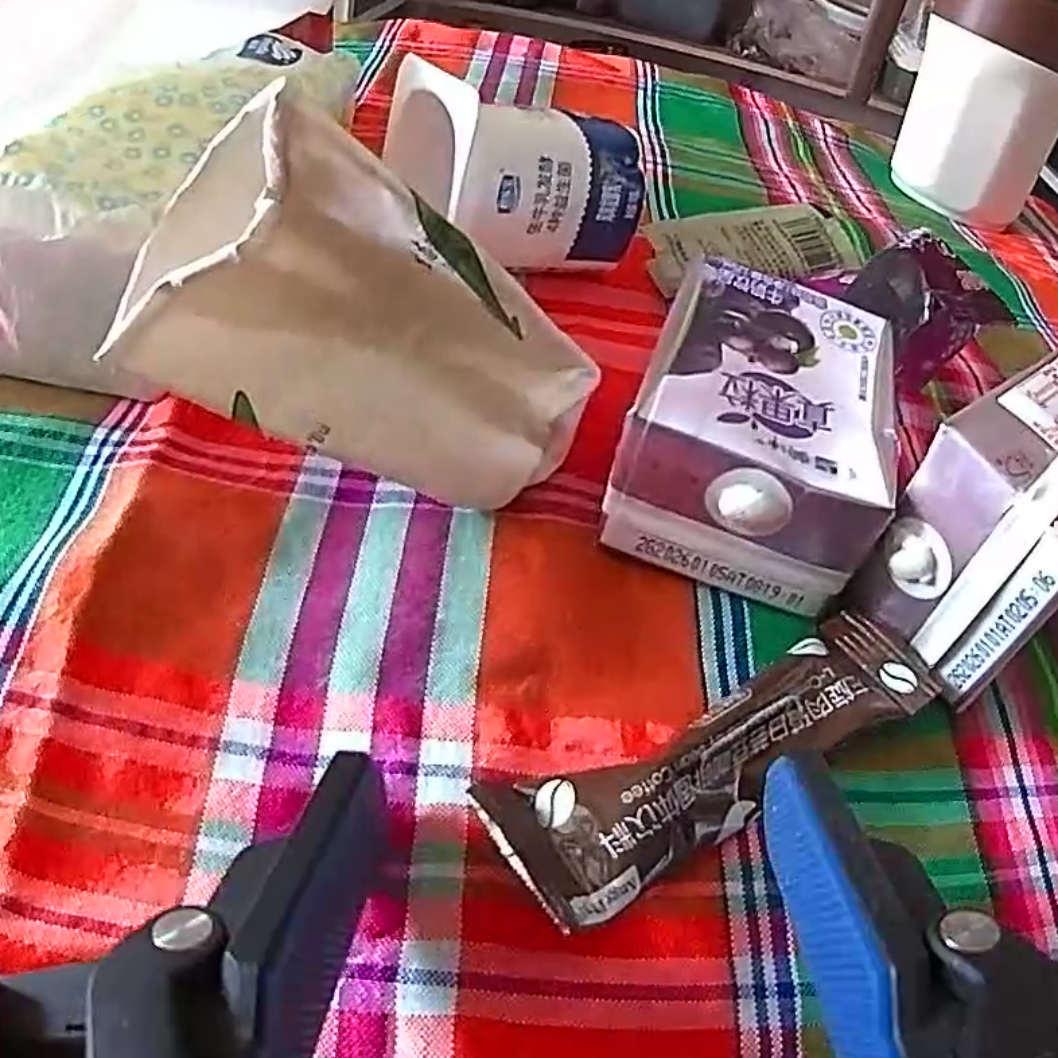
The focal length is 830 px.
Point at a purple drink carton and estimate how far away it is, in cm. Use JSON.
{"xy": [758, 438], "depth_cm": 14.2}
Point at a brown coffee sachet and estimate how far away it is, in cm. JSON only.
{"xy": [586, 839], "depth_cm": 11.4}
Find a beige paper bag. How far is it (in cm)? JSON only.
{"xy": [302, 298], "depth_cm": 13.9}
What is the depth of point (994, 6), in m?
0.278
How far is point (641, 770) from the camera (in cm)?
12.0
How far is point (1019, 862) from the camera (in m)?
0.131
